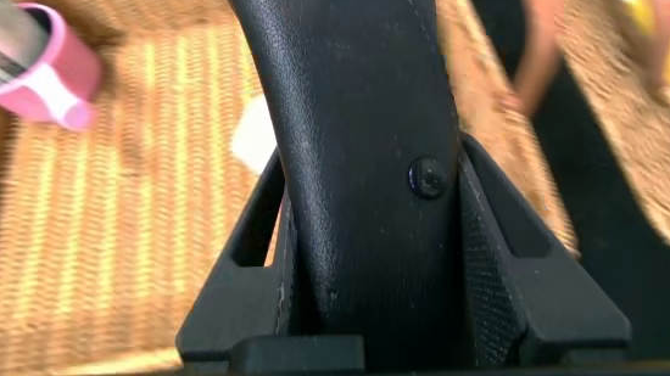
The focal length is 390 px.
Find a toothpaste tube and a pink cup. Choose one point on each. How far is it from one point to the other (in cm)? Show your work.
Toothpaste tube: pixel (4, 39), depth ≈ 27.8 cm
Pink cup: pixel (48, 95), depth ≈ 26.5 cm
Gap across the image ≈ 5.9 cm
Depth gap = 27.8 − 26.5 = 1.3 cm
Distance = √(gap across the image² + depth gap²) = √(5.9² + 1.3²) = 6.0 cm
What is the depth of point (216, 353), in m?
0.07
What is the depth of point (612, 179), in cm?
27.0
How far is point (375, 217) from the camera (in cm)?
8.9
